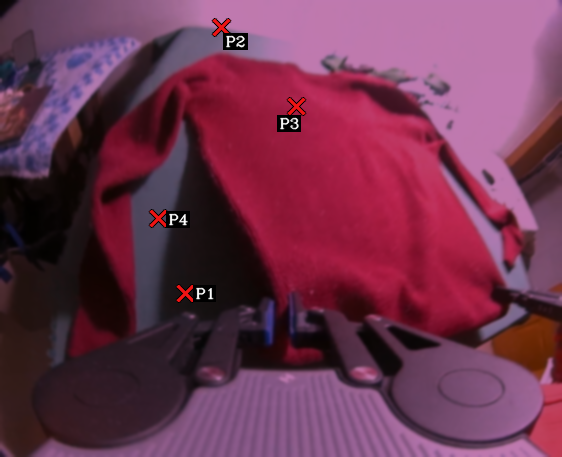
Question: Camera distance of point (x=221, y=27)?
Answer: Around 52.9 cm.

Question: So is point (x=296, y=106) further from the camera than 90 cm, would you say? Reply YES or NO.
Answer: NO

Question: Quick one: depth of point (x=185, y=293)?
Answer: About 21.2 cm from the camera.

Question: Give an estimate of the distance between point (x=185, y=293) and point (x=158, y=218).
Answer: Roughly 8.1 cm.

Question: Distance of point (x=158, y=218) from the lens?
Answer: Close to 23.7 cm.

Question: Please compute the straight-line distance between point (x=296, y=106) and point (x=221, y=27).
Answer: Estimated: 42.5 cm.

